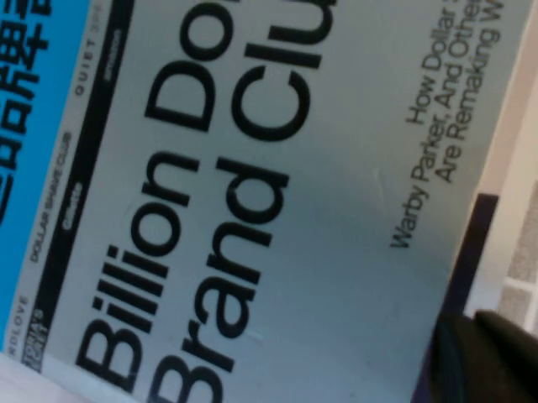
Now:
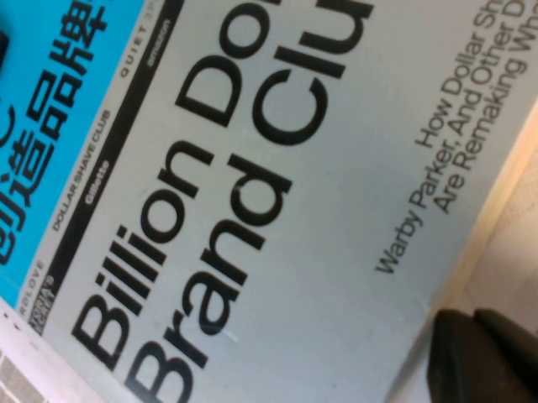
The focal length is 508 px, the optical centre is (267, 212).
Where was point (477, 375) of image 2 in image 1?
on the gripper
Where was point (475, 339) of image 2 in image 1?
on the gripper
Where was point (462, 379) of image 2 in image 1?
on the gripper
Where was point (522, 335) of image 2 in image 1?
on the gripper
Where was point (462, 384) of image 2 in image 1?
on the gripper
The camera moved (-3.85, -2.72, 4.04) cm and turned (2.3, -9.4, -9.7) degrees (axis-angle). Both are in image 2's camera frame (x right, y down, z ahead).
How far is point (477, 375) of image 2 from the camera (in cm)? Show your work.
In image 1: it moves with the camera, so can't triangulate
Estimated depth ~ 8.7 cm
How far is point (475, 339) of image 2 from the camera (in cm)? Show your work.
In image 1: it moves with the camera, so can't triangulate
Estimated depth ~ 9.9 cm
